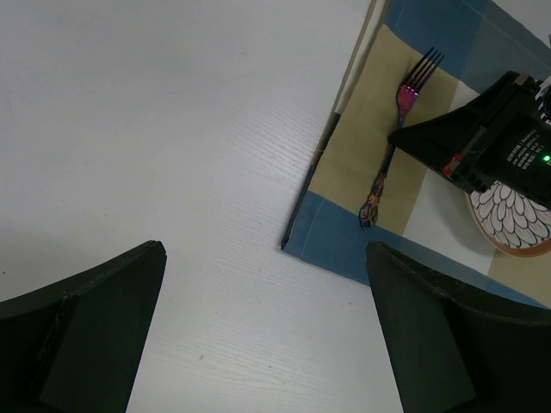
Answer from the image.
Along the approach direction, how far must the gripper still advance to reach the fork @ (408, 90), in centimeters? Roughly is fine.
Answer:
Around 25 centimeters
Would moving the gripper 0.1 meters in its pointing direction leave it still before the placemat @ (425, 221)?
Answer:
Yes
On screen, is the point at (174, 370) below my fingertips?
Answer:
Yes
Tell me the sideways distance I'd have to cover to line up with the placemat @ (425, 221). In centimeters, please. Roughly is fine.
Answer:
18 centimeters to the right
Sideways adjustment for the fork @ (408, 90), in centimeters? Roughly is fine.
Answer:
15 centimeters to the right
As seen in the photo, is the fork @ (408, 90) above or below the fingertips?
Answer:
Above
